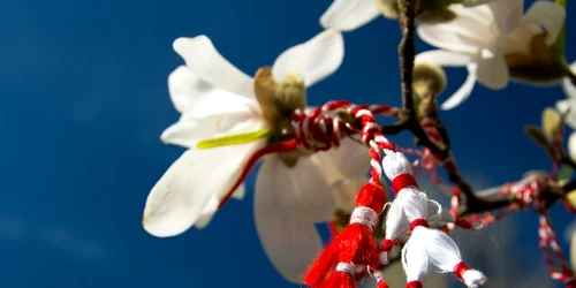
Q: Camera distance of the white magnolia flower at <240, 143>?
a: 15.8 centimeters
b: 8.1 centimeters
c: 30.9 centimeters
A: c
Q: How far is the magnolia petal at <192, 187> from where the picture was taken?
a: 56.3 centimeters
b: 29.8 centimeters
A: b
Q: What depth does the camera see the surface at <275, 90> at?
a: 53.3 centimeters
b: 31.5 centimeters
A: b
